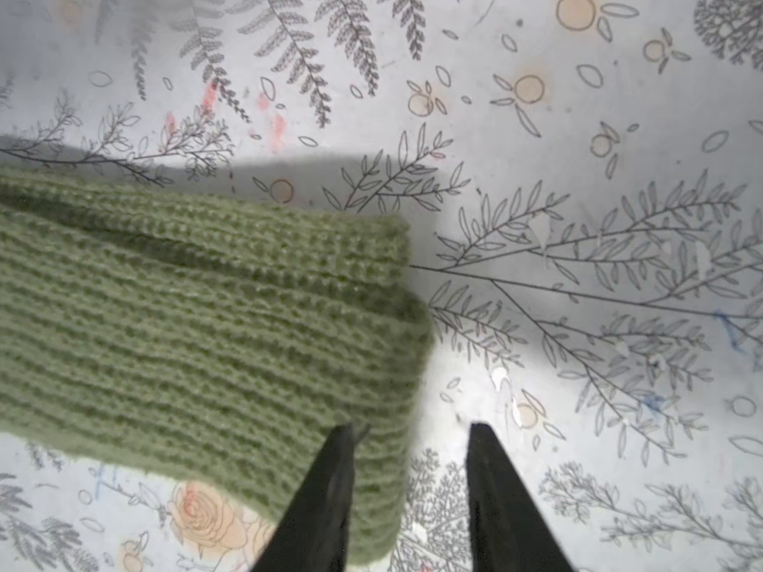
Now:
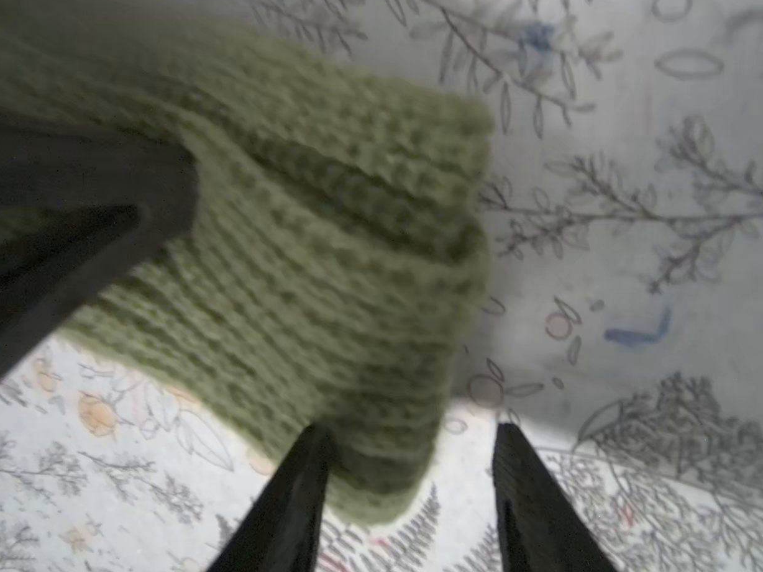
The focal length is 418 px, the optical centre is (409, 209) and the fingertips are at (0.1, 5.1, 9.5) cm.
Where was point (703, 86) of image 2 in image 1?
[758, 460]
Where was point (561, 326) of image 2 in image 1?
out of view
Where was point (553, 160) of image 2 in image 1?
[652, 483]
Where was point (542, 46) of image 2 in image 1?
[653, 408]
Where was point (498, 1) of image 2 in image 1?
[626, 372]
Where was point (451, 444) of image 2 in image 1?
out of view
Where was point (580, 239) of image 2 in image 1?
[665, 541]
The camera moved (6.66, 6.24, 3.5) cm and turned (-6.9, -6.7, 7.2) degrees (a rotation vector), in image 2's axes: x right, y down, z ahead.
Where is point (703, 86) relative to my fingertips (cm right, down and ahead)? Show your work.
In image 1: (758, 460)
Lens distortion: small, but non-square pixels can throw off triangulation
Estimated depth ≈ 8.1 cm
Right of the camera ≈ 5.7 cm
Down from the camera ≈ -2.2 cm
From the fingertips = (right, down, depth) - fingertips = (5.7, -2.2, 8.1) - (0.1, 5.1, 9.5) = (5.6, -7.3, -1.4) cm
Would closing now pinch that exact spot? no
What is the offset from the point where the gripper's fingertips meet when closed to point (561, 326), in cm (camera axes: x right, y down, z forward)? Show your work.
In image 1: out of view, so can't triangulate
Estimated depth ≈ 9.8 cm
Right of the camera ≈ 3.6 cm
Down from the camera ≈ 2.6 cm
From the fingertips = (right, down, depth) - fingertips = (3.6, 2.6, 9.8) - (0.1, 5.1, 9.5) = (3.5, -2.5, 0.3) cm
Would closing now pinch that exact spot? no
